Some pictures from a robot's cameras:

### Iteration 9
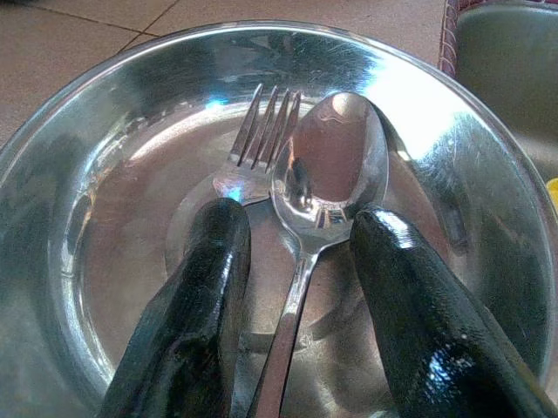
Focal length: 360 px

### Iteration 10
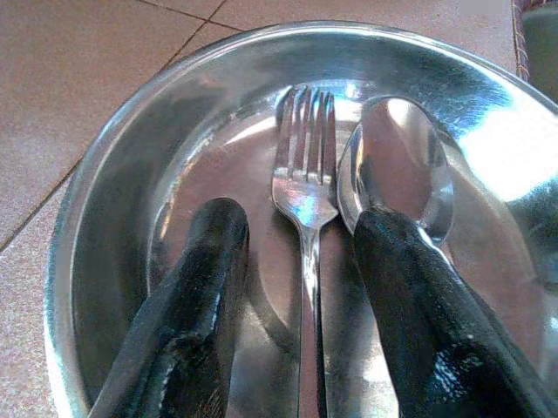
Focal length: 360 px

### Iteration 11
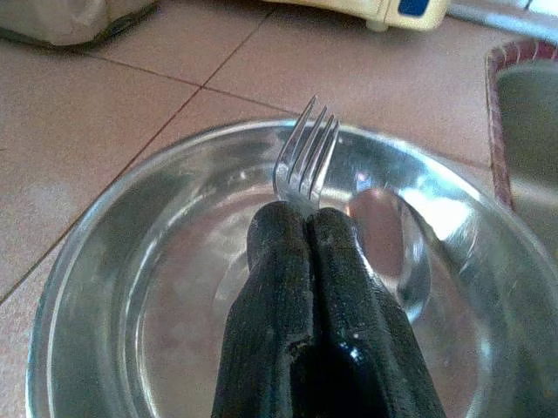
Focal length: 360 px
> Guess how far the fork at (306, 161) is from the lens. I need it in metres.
approximately 0.145 m
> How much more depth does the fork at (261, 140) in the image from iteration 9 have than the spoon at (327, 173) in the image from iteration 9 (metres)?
approximately 0.021 m
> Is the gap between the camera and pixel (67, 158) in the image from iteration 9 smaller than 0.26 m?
yes
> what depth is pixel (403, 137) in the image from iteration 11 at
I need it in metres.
approximately 0.213 m
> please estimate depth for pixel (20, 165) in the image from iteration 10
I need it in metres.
approximately 0.136 m
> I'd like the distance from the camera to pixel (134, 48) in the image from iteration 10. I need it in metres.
approximately 0.181 m
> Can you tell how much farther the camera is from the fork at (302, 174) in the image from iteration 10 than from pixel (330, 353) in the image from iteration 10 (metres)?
approximately 0.028 m
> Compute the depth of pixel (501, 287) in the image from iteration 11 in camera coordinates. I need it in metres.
approximately 0.139 m
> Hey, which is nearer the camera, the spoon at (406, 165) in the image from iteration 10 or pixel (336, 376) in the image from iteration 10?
pixel (336, 376) in the image from iteration 10
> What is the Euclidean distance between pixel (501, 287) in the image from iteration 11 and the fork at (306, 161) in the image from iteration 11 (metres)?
approximately 0.093 m
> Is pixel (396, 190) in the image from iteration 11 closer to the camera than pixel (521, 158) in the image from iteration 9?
no
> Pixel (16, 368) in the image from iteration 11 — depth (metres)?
approximately 0.114 m
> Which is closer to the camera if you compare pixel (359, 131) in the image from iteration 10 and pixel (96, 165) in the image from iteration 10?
pixel (96, 165) in the image from iteration 10
